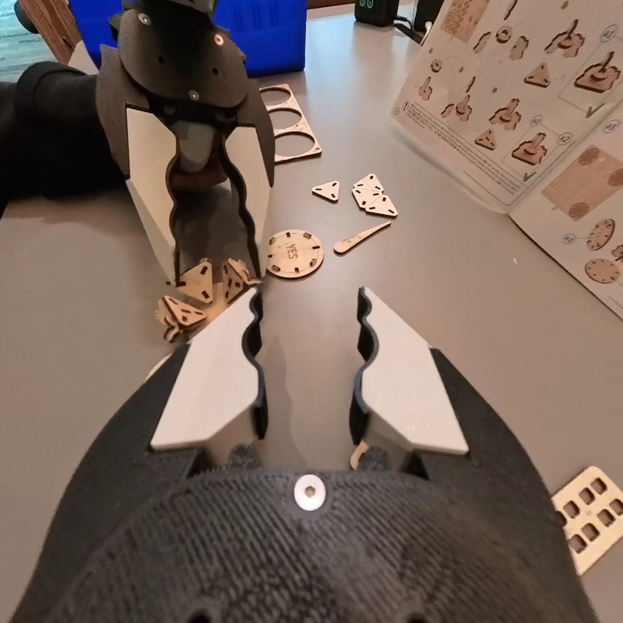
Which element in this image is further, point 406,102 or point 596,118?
point 406,102

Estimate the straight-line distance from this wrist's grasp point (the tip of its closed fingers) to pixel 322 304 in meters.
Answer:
0.046

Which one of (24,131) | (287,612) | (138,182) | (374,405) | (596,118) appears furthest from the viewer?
(24,131)

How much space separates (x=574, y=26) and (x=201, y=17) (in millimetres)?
247

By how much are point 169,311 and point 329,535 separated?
155mm

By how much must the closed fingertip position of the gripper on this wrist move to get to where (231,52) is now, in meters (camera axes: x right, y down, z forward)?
(-0.052, -0.155, 0.018)

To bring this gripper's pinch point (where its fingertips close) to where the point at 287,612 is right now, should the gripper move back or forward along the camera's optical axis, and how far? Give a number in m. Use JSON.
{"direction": "back", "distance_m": 0.115}

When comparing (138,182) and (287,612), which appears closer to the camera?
(287,612)

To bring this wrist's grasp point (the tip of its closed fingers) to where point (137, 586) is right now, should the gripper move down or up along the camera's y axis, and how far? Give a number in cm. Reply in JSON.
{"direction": "down", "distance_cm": 5.6}

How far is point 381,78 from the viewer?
384 mm

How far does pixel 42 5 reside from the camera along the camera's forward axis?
1.148m

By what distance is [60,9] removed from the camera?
46.04 inches

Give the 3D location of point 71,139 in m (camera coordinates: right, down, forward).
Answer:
(-0.219, -0.157, 0.239)

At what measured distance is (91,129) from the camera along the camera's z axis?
23.5cm

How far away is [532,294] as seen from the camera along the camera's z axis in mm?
196

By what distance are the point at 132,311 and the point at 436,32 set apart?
1.215 feet

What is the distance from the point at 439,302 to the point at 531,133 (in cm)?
15.9

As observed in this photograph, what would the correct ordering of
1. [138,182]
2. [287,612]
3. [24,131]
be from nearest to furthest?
[287,612] → [138,182] → [24,131]

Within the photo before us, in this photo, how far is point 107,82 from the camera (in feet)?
0.480

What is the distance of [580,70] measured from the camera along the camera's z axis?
7.09 inches

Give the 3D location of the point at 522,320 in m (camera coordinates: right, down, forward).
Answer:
(0.149, 0.006, 0.185)

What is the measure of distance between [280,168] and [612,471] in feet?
1.118

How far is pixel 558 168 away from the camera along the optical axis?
200mm

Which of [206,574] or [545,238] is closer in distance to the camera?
[206,574]

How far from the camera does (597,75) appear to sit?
0.174 m

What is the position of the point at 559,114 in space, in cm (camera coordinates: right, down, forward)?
(18.4, -14.6, 19.3)
